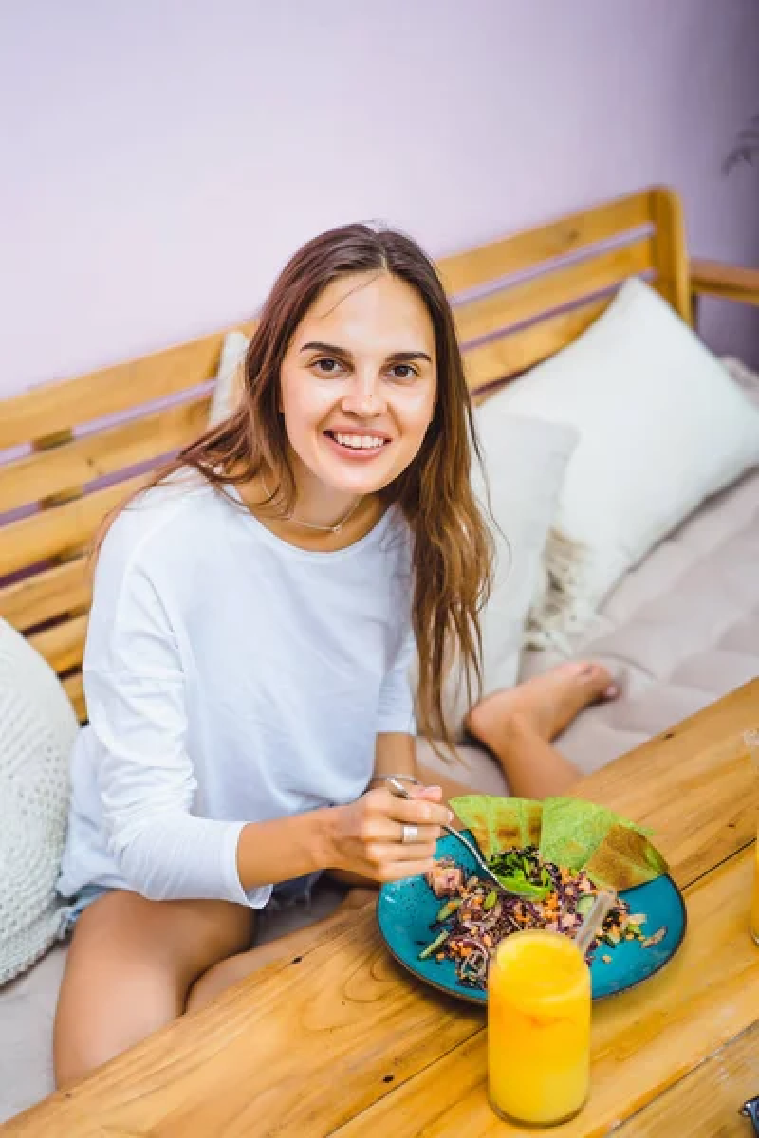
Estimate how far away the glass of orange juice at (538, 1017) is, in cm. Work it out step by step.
Endpoints: (541, 931), (537, 1126)
True size ≈ 14.1 cm
Size in pixels = √((541 - 537)² + (1126 - 931)²) = 195 px
Focal length ≈ 1400 px
Distance from the camera = focal length · true size / size in pixels = 1400 · 14.1 / 195 = 101.2 cm
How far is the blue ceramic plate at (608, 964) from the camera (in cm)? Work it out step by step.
Endpoints: (379, 891), (682, 941)
True size ≈ 26.7 cm
Size in pixels = √((682 - 379)² + (941 - 891)²) = 307 px
Distance from the camera = focal length · true size / size in pixels = 1400 · 26.7 / 307 = 121.8 cm
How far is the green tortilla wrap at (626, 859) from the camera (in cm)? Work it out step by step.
Endpoints: (610, 828), (654, 879)
True size ≈ 6.2 cm
Size in pixels = √((654 - 610)² + (879 - 828)²) = 67 px
Distance from the camera = focal length · true size / size in pixels = 1400 · 6.2 / 67 = 129.6 cm
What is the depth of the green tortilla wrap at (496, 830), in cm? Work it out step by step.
Endpoints: (449, 804), (543, 804)
True size ≈ 9.1 cm
Size in pixels = 543 - 449 = 94 px
Distance from the camera = focal length · true size / size in pixels = 1400 · 9.1 / 94 = 135.5 cm
